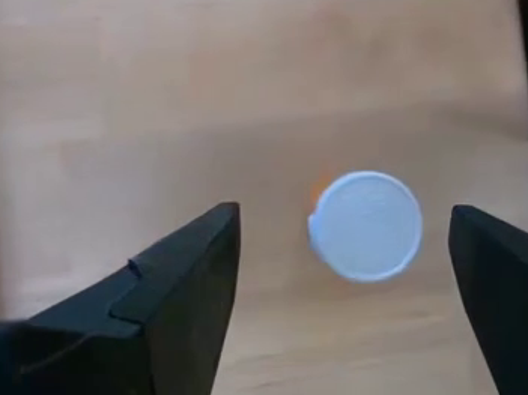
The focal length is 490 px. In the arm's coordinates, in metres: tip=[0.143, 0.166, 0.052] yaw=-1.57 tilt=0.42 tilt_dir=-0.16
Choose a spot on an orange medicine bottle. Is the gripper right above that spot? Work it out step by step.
Orange medicine bottle: at (364, 226)
Spot straight below the gripper: (350, 225)
Gap right in the image ≈ 0.003 m
Gap up in the image ≈ -0.001 m
Image right, in the arm's axes = (cos(yaw), sin(yaw)) = (cos(-1.57), sin(-1.57)) = (0.001, -1.000)
Image up, in the arm's axes = (-sin(yaw), cos(yaw)) = (1.000, 0.001)
Move = gap right · image right + gap up · image up = 0.003 · (0.001, -1.000) + (-0.001) · (1.000, 0.001) = (-0.001, -0.003) m
Target = tip + move = (0.143, 0.166) + (-0.001, -0.003) = (0.142, 0.163) m
Distance to move = √((-0.001)² + (-0.003)²) = 0.003 m
Lined up (within 0.02 m)? 0.003 < 0.02, so yes
